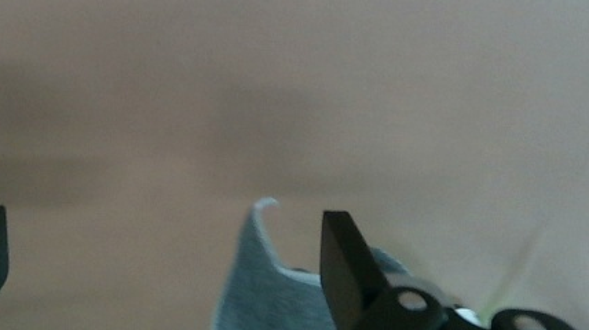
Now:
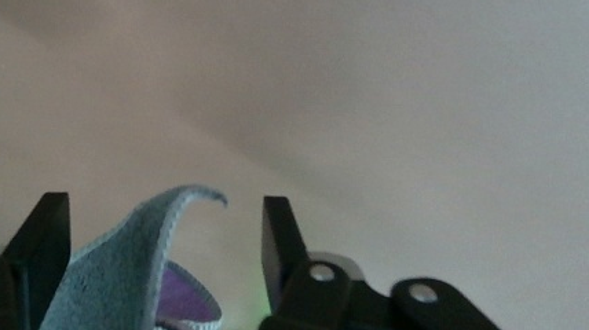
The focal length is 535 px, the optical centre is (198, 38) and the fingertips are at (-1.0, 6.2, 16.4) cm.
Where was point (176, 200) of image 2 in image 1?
[254, 218]
